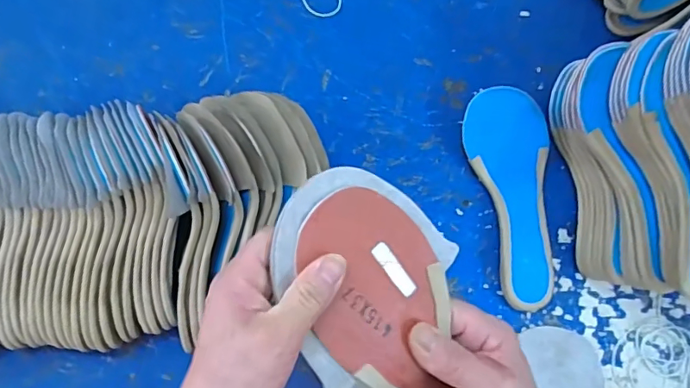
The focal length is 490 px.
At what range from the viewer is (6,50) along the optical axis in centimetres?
55.3

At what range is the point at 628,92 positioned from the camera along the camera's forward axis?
0.455 meters

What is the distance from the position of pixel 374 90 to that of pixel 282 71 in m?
0.111

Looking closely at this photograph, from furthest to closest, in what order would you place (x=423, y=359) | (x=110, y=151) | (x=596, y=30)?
1. (x=596, y=30)
2. (x=110, y=151)
3. (x=423, y=359)

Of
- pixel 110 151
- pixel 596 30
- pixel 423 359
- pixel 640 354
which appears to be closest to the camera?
pixel 423 359

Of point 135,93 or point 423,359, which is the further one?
point 135,93

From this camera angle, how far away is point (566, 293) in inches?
21.10

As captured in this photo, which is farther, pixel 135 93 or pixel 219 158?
pixel 135 93

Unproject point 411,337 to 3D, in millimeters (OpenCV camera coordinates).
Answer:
(38, 82, 286)

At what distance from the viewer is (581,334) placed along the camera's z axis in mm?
527

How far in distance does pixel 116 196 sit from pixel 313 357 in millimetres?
282

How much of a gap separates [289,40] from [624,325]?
18.89 inches

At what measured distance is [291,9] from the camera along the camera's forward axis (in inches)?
22.60

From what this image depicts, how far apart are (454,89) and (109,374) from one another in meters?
0.492

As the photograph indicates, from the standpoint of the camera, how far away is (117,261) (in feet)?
1.521

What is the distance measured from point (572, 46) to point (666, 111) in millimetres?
170

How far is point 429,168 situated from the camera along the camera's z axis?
555 millimetres

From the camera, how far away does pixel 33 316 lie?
46.5 cm

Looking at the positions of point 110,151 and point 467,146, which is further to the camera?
point 467,146

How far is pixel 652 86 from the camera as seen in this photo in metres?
0.445

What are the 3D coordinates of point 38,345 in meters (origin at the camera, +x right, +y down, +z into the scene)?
(-0.305, 0.151, 0.470)

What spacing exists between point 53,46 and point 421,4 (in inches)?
17.64

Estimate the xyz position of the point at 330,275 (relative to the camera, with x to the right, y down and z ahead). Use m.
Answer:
(-0.008, 0.044, 0.268)
